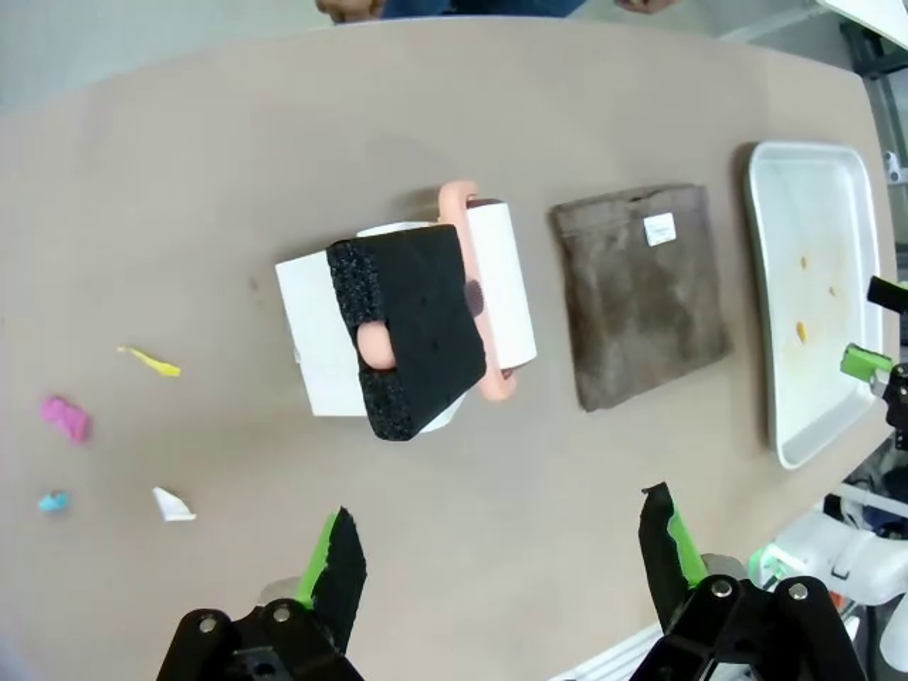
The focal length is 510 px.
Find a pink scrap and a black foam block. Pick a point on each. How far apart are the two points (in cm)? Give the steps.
Pink scrap: pixel (58, 412), depth ≈ 26.6 cm
Black foam block: pixel (402, 280), depth ≈ 19.6 cm
Gap in the image plane ≈ 25.4 cm
Depth gap = 26.6 - 19.6 = 7.0 cm
Straight-line distance = √(gap in the image plane² + depth gap²) = √(25.4² + 7.0²) = 26.3 cm
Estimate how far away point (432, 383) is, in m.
0.21
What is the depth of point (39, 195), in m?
0.24
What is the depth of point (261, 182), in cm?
29.8
